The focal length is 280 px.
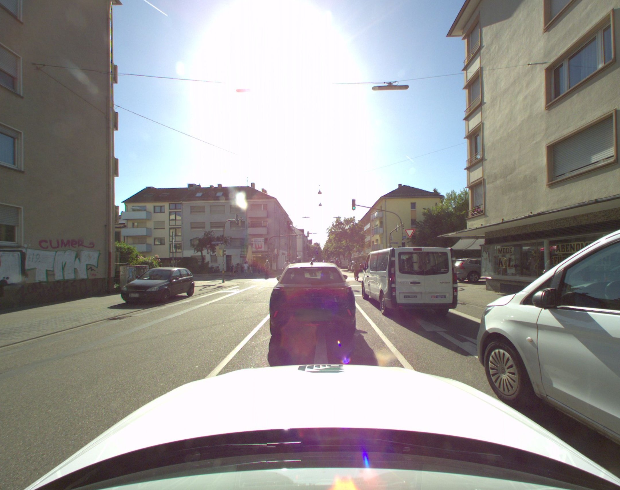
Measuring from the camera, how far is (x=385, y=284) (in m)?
7.72

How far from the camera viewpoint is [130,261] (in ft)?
58.8

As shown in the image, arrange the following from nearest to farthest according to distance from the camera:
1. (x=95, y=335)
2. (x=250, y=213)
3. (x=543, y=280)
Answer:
(x=543, y=280), (x=95, y=335), (x=250, y=213)

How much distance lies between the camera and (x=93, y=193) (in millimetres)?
13876

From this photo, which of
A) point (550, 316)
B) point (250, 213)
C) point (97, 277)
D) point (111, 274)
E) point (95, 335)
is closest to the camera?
point (550, 316)

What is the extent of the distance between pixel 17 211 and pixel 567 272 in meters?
15.3

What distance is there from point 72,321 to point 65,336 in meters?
1.97

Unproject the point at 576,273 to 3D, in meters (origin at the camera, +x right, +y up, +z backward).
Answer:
(2.43, -0.25, -2.45)

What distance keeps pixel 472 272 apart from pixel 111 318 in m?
19.3

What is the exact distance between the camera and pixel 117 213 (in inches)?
659

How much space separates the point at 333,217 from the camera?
47016 mm

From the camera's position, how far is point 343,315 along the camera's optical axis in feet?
17.7

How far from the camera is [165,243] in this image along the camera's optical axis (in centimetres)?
4831

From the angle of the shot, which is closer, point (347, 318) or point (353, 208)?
point (347, 318)

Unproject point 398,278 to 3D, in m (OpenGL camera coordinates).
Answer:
(2.36, -0.88, -7.24)

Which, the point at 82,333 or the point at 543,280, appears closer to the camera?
the point at 543,280

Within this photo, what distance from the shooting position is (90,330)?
6938 mm

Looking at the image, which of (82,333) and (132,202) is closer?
(82,333)

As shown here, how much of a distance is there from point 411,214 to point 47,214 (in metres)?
44.9

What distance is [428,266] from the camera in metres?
7.95

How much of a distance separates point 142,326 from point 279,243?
45332mm

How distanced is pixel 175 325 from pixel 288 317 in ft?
11.4

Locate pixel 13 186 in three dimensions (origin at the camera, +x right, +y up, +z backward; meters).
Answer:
(-10.59, 2.04, -10.35)
